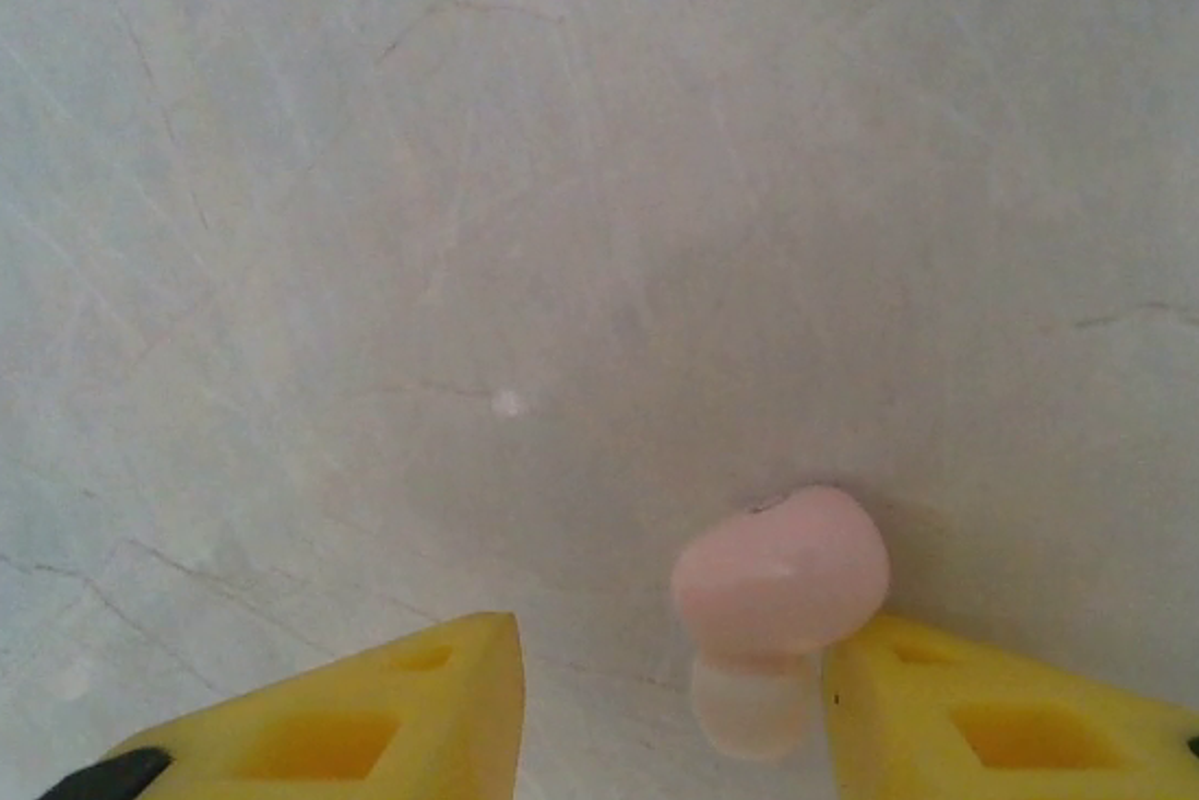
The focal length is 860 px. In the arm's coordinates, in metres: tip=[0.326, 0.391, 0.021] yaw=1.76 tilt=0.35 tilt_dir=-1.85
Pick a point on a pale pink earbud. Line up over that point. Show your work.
Pale pink earbud: at (785, 580)
Where the gripper would land: (686, 623)
Gap right in the image ≈ 0.013 m
Gap up in the image ≈ 0.017 m
Image right, in the arm's axes = (cos(yaw), sin(yaw)) = (cos(1.76), sin(1.76)) = (-0.188, 0.982)
Image up, in the arm's axes = (-sin(yaw), cos(yaw)) = (-0.982, -0.188)
Move = gap right × image right + gap up × image up = 0.013 × (-0.188, 0.982) + 0.017 × (-0.982, -0.188) = (-0.019, 0.010) m
Target = tip + move = (0.326, 0.391) + (-0.019, 0.010) = (0.307, 0.401) m
Length of the move = √((-0.019)² + 0.010²) = 0.021 m
Lined up before the move (within 0.02 m)? 0.021 ≥ 0.02, so no
